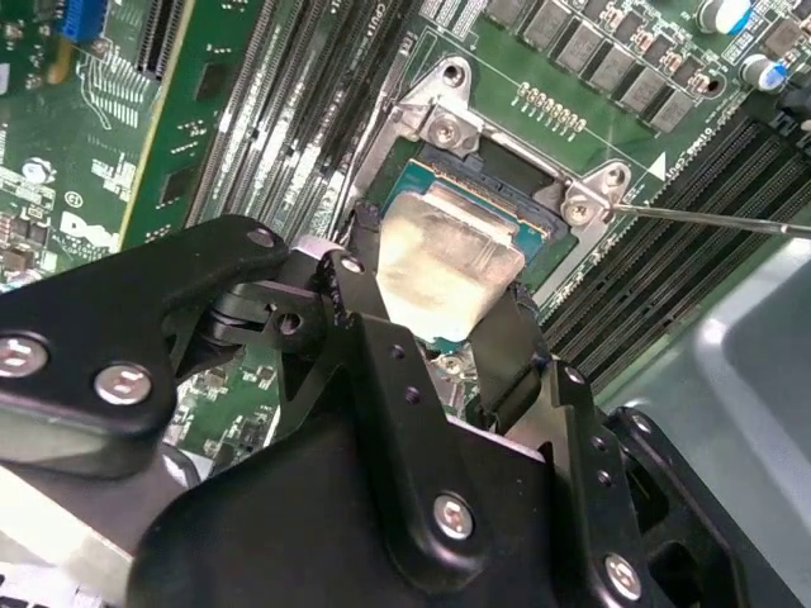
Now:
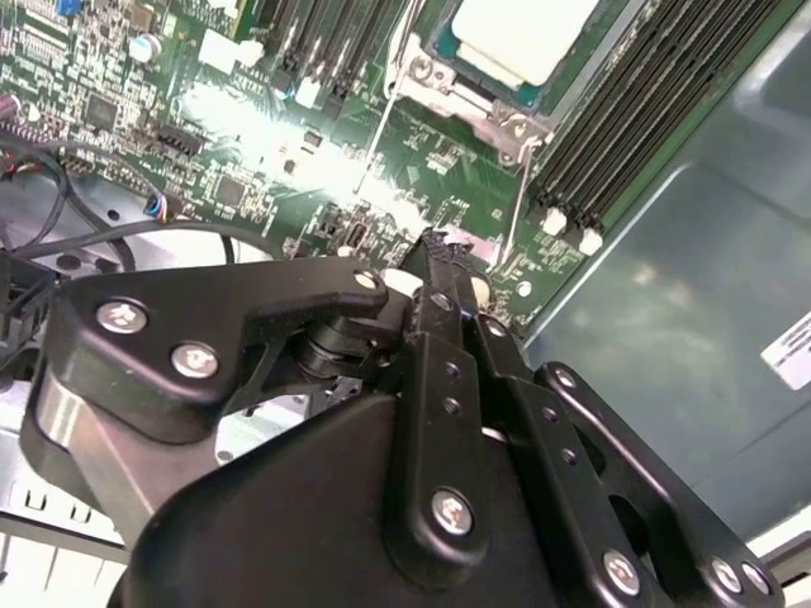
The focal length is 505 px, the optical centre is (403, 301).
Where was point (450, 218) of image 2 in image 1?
hidden
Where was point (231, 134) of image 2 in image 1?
hidden
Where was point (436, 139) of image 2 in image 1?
hidden
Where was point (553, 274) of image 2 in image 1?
hidden
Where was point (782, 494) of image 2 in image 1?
out of view
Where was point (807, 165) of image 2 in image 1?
[761, 492]
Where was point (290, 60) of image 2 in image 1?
hidden
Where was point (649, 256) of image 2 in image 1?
hidden
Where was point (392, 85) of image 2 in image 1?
hidden
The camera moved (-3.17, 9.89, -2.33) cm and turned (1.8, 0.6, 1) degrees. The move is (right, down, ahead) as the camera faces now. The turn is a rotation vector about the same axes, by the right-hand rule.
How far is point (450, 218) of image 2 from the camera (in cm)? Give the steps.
In image 1: hidden, so can't triangulate
Depth: about 23.3 cm
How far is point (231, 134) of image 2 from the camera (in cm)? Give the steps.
In image 1: hidden, so can't triangulate
Depth: about 21.2 cm
